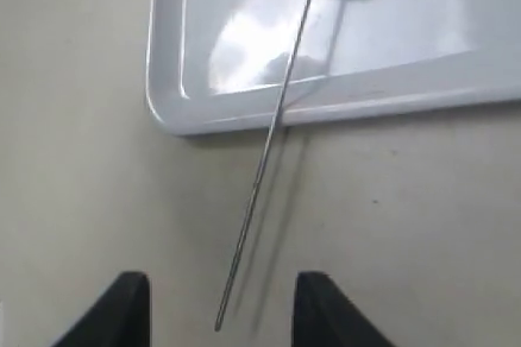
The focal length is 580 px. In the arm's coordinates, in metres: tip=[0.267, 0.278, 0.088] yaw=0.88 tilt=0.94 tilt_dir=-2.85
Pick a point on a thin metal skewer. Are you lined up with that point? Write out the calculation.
Thin metal skewer: pixel (302, 23)
Going straight down, the gripper lands at: (464, 285)
Offset right in the picture ~ -0.066 m
Offset up in the picture ~ 0.103 m
Picture right, in the arm's axes = (cos(yaw), sin(yaw)) = (cos(0.88), sin(0.88)) = (0.637, 0.771)
Picture up, in the arm's axes = (-sin(yaw), cos(yaw)) = (-0.771, 0.637)
Move = offset right * picture right + offset up * picture up = -0.066 * (0.637, 0.771) + 0.103 * (-0.771, 0.637) = (-0.121, 0.015) m
Goal = tip + move = (0.267, 0.278) + (-0.121, 0.015) = (0.146, 0.293) m
Length of the move = sqrt((-0.121)**2 + 0.015**2) = 0.122 m
Lined up (within 0.02 m)? 0.122 >= 0.02, so no
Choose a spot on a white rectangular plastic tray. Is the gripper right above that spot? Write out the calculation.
White rectangular plastic tray: pixel (466, 1)
Going straight down, the gripper lands at: (464, 285)
Offset right in the picture ~ 0.002 m
Offset up in the picture ~ 0.095 m
Picture right, in the arm's axes = (cos(yaw), sin(yaw)) = (cos(0.88), sin(0.88)) = (0.637, 0.771)
Picture up, in the arm's axes = (-sin(yaw), cos(yaw)) = (-0.771, 0.637)
Move = offset right * picture right + offset up * picture up = 0.002 * (0.637, 0.771) + 0.095 * (-0.771, 0.637) = (-0.072, 0.062) m
Goal = tip + move = (0.267, 0.278) + (-0.072, 0.062) = (0.195, 0.340) m
Length of the move = sqrt((-0.072)**2 + 0.062**2) = 0.095 m
Lined up (within 0.02 m)? 0.095 >= 0.02, so no
